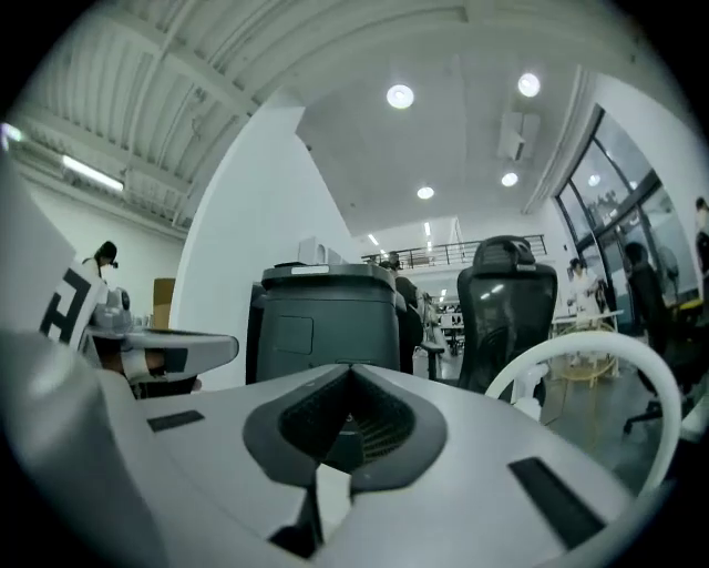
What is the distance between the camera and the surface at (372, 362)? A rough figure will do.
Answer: 48 centimeters
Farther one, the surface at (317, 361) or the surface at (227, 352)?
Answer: The surface at (317, 361)
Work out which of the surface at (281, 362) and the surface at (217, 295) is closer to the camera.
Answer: The surface at (217, 295)
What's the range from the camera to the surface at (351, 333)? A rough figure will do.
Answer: 51 centimeters
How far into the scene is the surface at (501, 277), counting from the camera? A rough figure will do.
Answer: 51 centimeters
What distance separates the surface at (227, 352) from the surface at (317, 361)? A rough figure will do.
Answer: 41 centimeters
